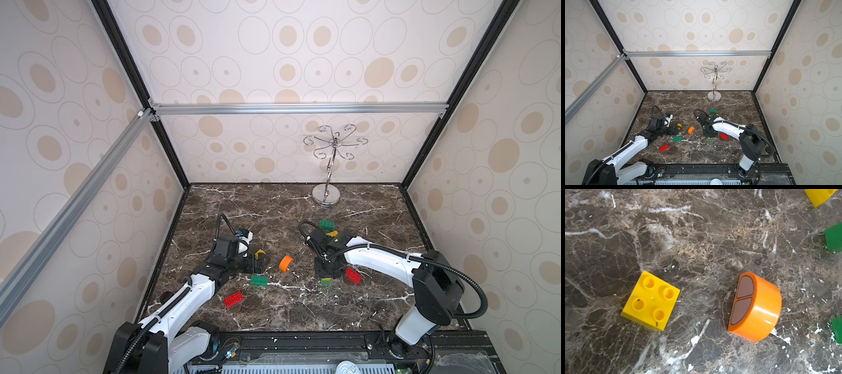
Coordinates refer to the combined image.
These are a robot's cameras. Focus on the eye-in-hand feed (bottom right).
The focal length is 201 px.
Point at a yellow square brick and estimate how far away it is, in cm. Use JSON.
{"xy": [650, 300], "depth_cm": 14.5}
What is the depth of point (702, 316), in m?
0.201
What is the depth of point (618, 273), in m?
0.177
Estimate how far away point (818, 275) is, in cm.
28.7
